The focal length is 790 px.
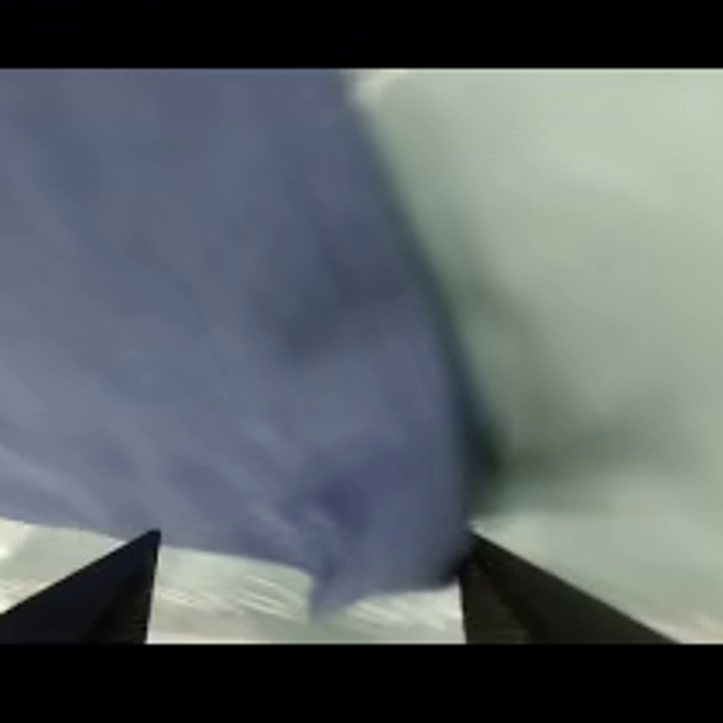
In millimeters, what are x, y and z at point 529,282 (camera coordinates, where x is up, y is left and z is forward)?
(13, -28, 134)

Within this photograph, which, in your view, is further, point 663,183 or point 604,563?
point 604,563

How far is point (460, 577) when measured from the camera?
191 mm

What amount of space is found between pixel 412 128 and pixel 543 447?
66 millimetres

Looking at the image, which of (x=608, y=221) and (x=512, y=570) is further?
(x=512, y=570)

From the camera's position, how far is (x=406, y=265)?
0.14 meters

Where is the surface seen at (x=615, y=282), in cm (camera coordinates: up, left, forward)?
(1.2, -4.0, 12.8)

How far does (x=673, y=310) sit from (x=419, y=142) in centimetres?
4.7

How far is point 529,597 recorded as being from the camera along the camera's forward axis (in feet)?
0.51

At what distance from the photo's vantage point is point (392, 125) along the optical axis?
0.13m

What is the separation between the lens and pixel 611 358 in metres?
0.14

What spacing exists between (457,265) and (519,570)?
7.0cm

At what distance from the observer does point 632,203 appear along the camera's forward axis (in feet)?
0.39

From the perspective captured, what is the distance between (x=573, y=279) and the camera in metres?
0.13

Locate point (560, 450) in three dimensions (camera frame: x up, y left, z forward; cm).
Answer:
(-1.7, -3.8, 15.4)

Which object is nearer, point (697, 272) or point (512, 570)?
point (697, 272)

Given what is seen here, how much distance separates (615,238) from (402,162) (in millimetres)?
35

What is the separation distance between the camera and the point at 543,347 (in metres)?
0.14

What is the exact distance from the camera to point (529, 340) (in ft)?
0.46

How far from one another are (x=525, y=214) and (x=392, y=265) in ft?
0.09
